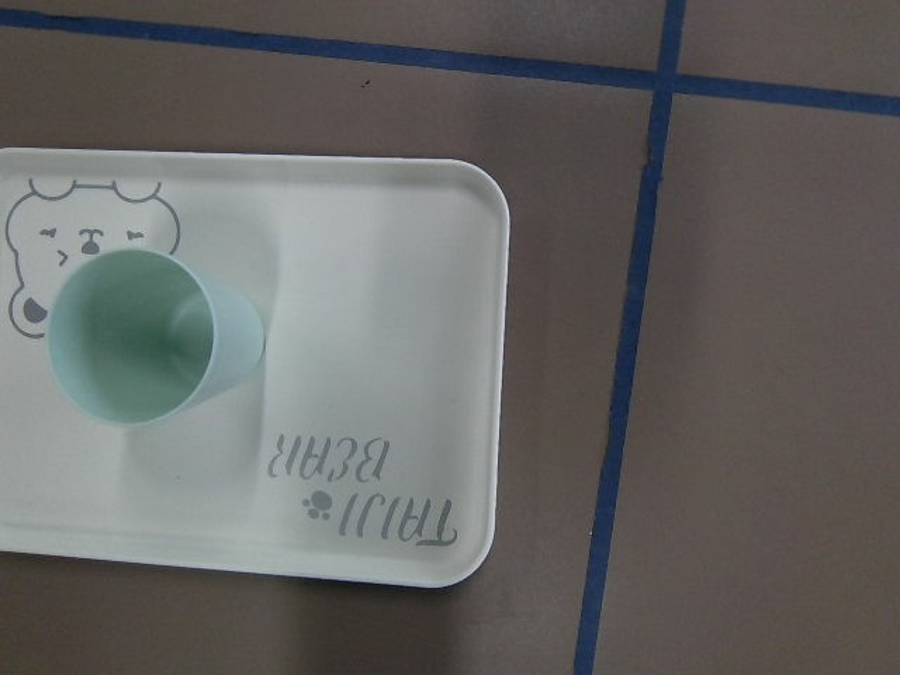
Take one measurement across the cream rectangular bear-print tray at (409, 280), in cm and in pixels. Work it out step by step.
Real size ≈ 22.5 cm
Edges: (245, 571), (256, 155)
Apparent size = √((256 − 245)² + (571 − 155)²) = 416 px
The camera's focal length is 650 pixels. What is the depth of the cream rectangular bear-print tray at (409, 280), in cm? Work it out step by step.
Distance = focal length × real size / apparent size = 650 × 22.5 / 416 = 35.2 cm
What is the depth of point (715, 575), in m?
0.34
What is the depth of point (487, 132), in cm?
35.0
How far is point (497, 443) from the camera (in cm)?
34.2
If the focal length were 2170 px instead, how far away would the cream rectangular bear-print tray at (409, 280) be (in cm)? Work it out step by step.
Distance = focal length × real size / apparent size = 2170 × 22.5 / 416 = 117.4 cm
